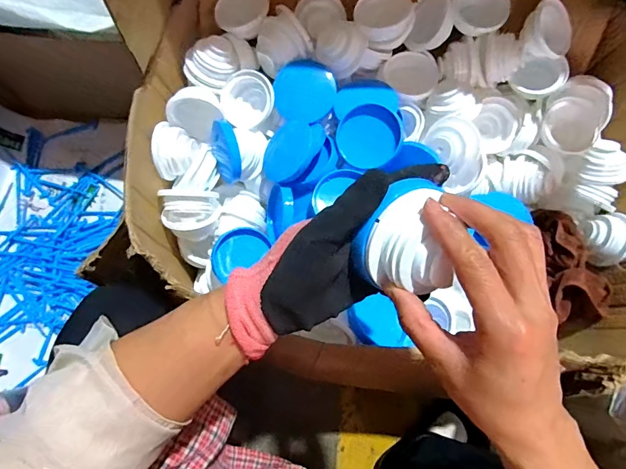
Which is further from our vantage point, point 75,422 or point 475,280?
point 75,422

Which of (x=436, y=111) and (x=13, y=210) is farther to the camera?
(x=13, y=210)

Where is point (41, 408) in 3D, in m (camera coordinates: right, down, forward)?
(-0.190, 0.122, 0.275)

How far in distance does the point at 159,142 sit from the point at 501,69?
1.486 feet

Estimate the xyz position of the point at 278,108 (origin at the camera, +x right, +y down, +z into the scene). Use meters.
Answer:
(-0.046, -0.165, 0.514)

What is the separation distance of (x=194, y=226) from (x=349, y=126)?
0.753 feet

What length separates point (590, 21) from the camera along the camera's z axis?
0.532 meters

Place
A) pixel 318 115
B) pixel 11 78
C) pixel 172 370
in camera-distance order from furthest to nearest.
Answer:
pixel 11 78, pixel 318 115, pixel 172 370

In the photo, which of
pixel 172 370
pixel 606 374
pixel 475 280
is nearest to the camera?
pixel 475 280

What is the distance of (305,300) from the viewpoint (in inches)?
9.83

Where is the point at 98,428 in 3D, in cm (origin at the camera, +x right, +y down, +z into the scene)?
(-14.3, 12.9, 26.2)

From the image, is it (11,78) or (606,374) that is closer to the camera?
(606,374)

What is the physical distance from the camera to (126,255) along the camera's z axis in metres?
0.405

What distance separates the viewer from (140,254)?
40.4 centimetres

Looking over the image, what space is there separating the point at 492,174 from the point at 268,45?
34.9 cm

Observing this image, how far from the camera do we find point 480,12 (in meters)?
0.504

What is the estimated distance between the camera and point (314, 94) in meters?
0.512

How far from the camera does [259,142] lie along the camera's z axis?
1.717ft

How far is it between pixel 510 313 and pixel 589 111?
46.1 centimetres

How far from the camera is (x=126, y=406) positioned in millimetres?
266

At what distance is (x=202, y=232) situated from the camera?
512 millimetres

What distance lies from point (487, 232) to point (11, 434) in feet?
1.125

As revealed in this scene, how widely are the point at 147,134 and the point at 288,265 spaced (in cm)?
32.3
